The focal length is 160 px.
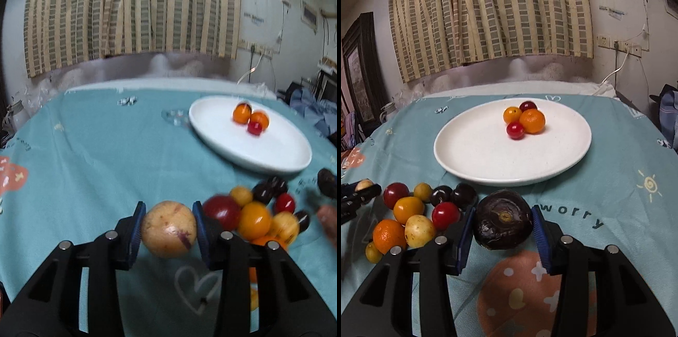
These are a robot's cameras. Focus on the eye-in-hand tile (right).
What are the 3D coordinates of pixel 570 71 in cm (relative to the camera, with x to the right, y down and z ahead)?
(40.2, -63.8, 85.0)

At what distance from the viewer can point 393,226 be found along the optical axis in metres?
0.133

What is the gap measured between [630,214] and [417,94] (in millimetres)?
1532

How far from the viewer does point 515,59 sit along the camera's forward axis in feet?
2.870

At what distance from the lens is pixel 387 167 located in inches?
10.40

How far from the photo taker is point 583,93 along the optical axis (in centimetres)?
39.1

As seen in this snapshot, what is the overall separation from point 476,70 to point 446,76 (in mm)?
264

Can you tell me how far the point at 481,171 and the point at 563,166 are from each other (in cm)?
11.0

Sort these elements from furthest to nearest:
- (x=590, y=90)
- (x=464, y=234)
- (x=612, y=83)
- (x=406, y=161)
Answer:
(x=612, y=83), (x=590, y=90), (x=406, y=161), (x=464, y=234)

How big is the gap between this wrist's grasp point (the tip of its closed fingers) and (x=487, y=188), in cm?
7.6

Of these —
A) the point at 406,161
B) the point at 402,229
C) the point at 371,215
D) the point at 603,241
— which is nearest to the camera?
the point at 603,241

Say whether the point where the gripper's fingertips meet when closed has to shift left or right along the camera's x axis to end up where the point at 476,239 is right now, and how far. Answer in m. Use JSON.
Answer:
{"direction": "left", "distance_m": 0.021}

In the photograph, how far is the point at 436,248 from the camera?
2.55 inches

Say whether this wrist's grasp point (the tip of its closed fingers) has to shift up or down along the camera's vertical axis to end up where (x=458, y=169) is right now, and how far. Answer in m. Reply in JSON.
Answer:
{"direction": "up", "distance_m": 0.036}

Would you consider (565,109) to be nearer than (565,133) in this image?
No

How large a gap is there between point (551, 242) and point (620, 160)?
0.180 m

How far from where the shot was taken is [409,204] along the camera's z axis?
0.519ft

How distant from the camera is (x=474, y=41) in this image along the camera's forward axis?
696 millimetres

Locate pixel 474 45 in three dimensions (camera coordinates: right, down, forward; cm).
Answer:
(-19.9, -72.6, 71.6)

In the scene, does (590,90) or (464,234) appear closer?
(464,234)

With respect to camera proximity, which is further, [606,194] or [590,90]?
[590,90]

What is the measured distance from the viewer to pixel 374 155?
0.290 meters

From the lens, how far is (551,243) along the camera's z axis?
0.244ft

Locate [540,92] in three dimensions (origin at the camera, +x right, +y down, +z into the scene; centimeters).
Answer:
(9.6, -23.5, 44.8)

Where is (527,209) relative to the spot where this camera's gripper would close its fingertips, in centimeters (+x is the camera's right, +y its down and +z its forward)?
(1.6, -0.8, -1.7)

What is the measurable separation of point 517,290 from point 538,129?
0.772 feet

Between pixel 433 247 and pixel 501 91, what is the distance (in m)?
0.525
